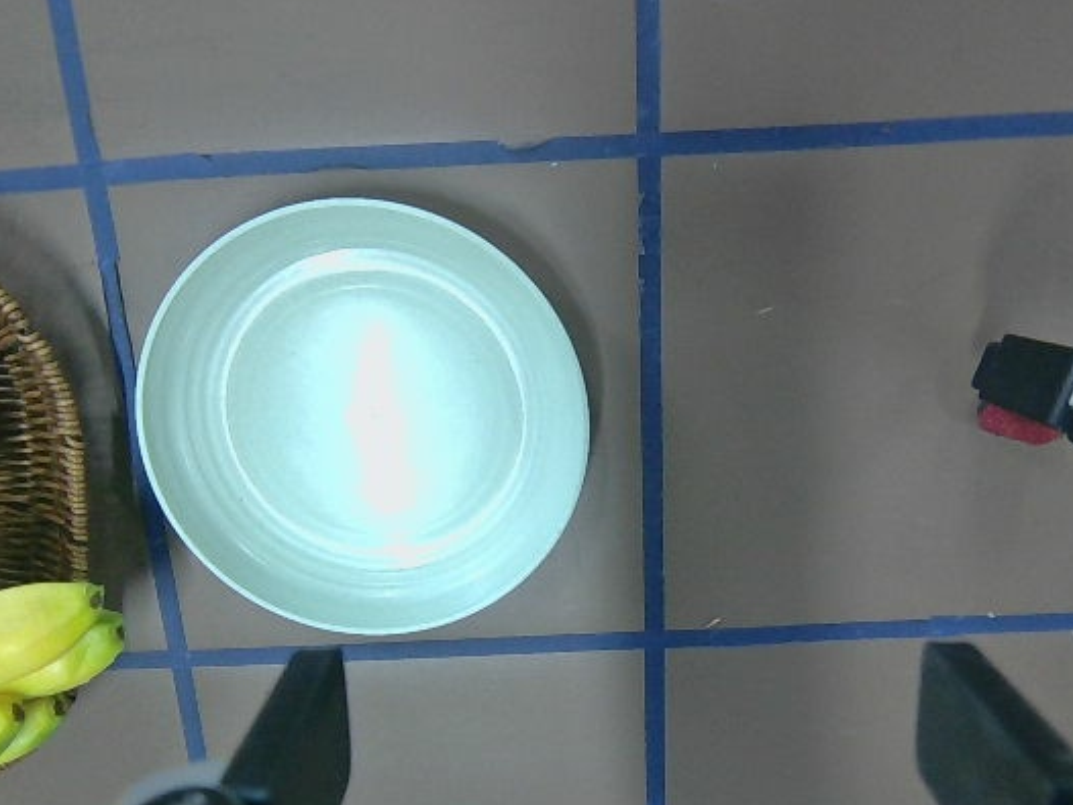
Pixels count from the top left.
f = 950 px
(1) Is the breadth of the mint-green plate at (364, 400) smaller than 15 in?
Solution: Yes.
